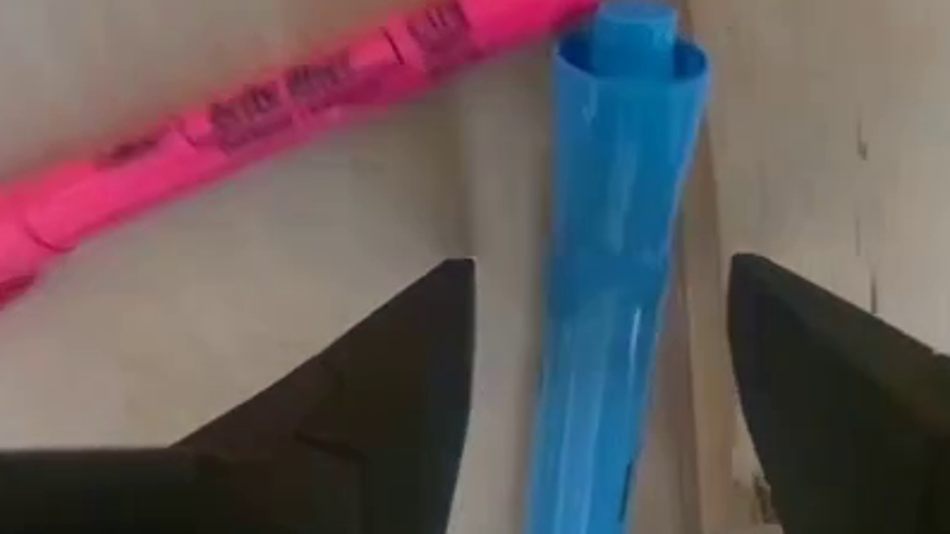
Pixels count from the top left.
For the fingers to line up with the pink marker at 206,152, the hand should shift 2.0 inches to the left.
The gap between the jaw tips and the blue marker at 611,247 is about 0.7 inches.
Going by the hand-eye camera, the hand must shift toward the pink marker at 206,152 up.
